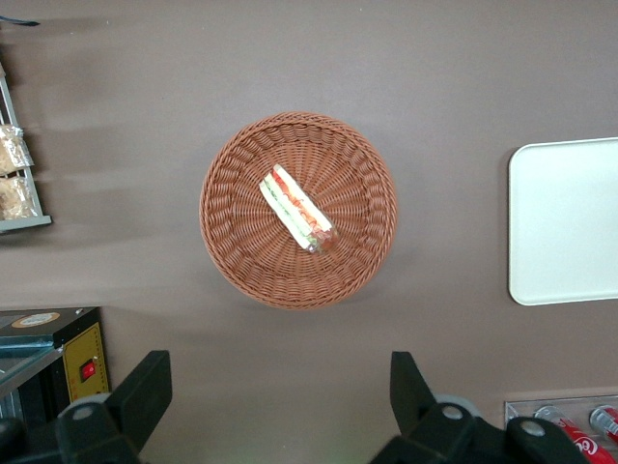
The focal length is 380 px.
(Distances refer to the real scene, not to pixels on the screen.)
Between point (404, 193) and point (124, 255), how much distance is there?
1.552ft

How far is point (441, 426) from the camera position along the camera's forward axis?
98mm

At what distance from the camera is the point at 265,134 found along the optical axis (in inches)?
22.00

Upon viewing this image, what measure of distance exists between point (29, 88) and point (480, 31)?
0.703m

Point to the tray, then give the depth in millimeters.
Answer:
(565, 222), 611 millimeters

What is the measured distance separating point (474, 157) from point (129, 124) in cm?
55.1

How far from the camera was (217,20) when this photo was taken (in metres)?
0.567

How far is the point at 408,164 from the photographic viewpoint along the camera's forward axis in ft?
1.967

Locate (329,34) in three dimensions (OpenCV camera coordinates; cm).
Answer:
(2.8, -31.0, 57.0)

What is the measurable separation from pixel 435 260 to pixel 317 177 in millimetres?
239

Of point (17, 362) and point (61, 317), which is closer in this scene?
point (17, 362)

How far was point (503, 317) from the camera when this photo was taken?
0.638 meters

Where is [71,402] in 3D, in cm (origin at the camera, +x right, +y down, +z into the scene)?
(-35.3, 24.4, 54.8)

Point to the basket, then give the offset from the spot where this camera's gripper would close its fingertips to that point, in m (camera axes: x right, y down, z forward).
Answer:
[232, 242], offset (-0.115, -0.044, 0.438)

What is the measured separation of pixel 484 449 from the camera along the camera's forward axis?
0.097 metres

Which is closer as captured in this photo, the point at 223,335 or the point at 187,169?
the point at 187,169

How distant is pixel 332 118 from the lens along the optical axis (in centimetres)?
53.9

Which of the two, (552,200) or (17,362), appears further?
(552,200)

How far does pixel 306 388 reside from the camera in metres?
0.657

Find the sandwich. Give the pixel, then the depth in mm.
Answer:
(297, 208), 513 mm
